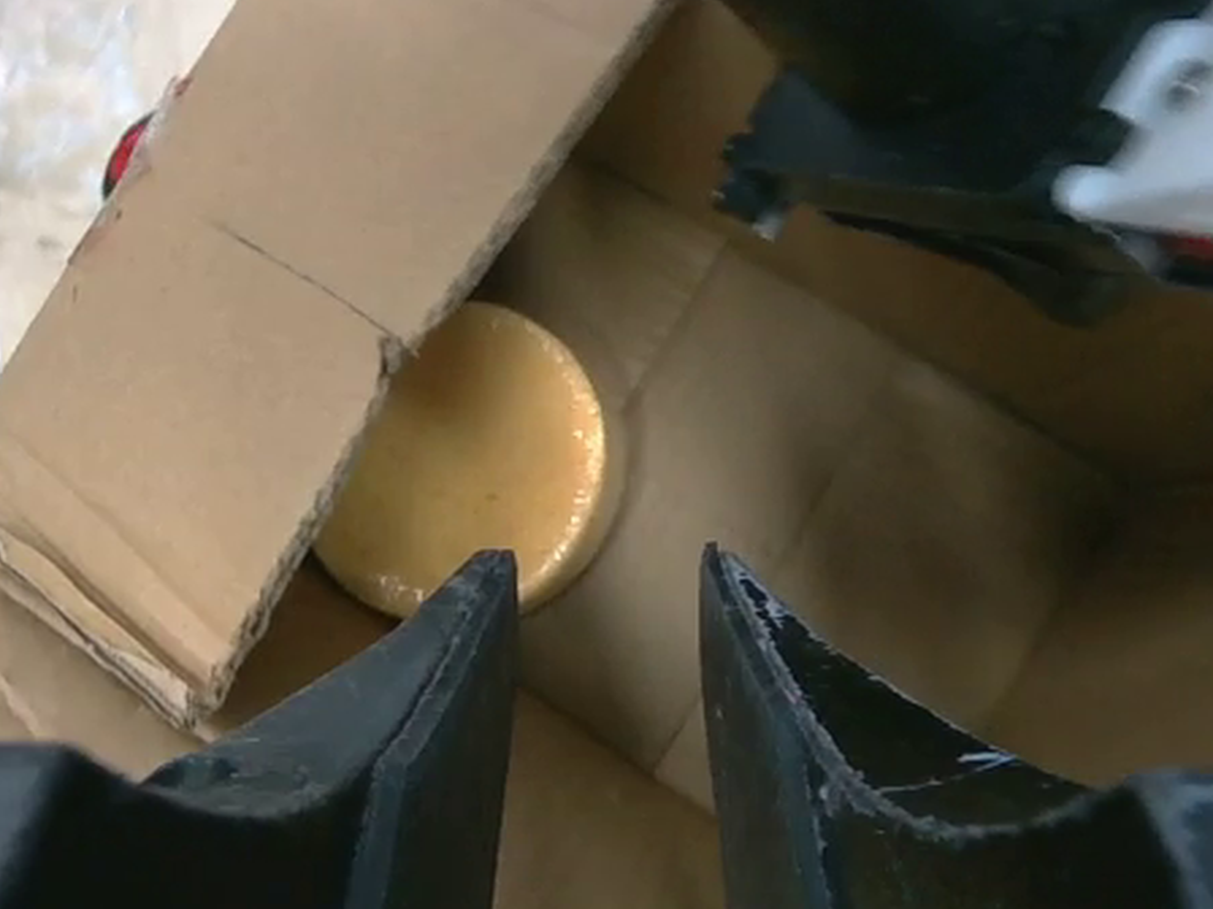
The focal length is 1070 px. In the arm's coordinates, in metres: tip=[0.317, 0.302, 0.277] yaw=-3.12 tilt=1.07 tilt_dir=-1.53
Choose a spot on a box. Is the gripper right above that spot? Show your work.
Box: pixel (1138, 542)
Where the gripper would land: (627, 626)
Gap right in the image ≈ 0.164 m
Gap up in the image ≈ 0.024 m
Image right, in the arm's axes = (cos(yaw), sin(yaw)) = (cos(-3.12), sin(-3.12)) = (-1.000, -0.022)
Image up, in the arm's axes = (-sin(yaw), cos(yaw)) = (0.022, -1.000)
Move = gap right · image right + gap up · image up = 0.164 · (-1.000, -0.022) + 0.024 · (0.022, -1.000) = (-0.163, -0.028) m
Goal = tip + move = (0.317, 0.302) + (-0.163, -0.028) = (0.154, 0.274) m
Length of the move = √((-0.163)² + (-0.028)²) = 0.165 m
Lined up (within 0.02 m)? 0.165 ≥ 0.02, so no
